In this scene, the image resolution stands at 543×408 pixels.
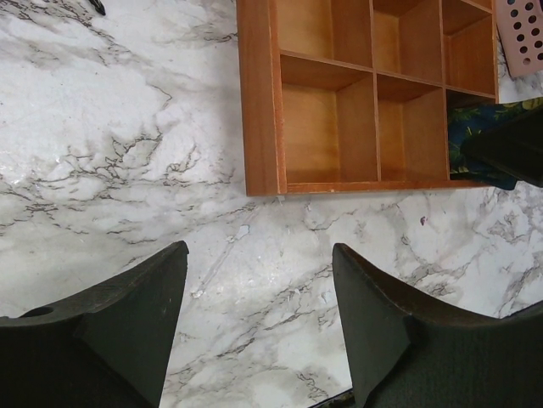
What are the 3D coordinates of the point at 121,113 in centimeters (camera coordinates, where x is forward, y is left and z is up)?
(20.9, 9.6, 6.0)

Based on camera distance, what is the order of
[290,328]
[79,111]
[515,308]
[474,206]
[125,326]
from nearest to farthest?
[125,326]
[79,111]
[290,328]
[474,206]
[515,308]

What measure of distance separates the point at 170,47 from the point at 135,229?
0.12m

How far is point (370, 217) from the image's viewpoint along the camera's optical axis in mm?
310

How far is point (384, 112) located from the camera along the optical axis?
316 millimetres

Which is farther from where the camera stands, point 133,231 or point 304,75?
point 304,75

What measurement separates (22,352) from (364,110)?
0.829 ft

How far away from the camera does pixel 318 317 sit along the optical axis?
28.1 centimetres

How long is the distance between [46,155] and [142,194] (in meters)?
0.06

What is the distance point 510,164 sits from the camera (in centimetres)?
26.8

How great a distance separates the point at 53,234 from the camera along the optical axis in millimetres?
191

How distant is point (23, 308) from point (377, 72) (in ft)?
0.91

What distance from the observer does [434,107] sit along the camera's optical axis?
0.968 ft

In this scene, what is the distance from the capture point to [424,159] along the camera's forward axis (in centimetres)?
30.8

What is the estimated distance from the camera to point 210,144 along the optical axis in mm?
237

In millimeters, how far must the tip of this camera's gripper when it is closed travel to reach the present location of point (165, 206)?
100

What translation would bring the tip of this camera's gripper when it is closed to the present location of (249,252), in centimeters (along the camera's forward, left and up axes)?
(10.2, 1.2, -1.4)

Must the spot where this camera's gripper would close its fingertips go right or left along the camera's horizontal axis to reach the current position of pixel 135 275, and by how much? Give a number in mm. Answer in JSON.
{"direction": "left", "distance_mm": 36}

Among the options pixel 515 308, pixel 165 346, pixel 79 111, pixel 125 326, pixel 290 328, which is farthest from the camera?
pixel 515 308

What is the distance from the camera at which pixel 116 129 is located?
0.680 feet

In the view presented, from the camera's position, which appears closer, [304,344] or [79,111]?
[79,111]

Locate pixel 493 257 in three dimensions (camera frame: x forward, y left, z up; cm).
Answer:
(41.0, -27.3, -6.1)

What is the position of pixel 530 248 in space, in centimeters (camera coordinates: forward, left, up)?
(45.4, -35.4, -5.6)

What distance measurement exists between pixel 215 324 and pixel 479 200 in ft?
1.13

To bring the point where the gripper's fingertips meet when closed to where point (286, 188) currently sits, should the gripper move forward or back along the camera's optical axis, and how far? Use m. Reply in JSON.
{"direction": "forward", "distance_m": 0.060}

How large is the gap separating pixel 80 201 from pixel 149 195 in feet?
0.13
